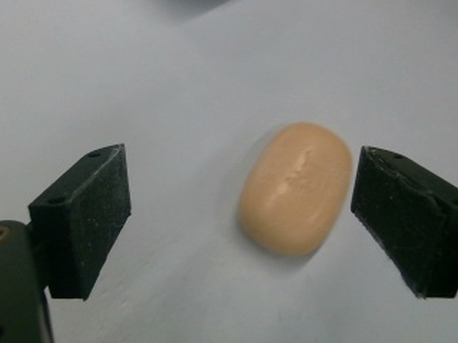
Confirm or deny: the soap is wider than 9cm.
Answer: No.
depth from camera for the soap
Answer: 18.2cm.
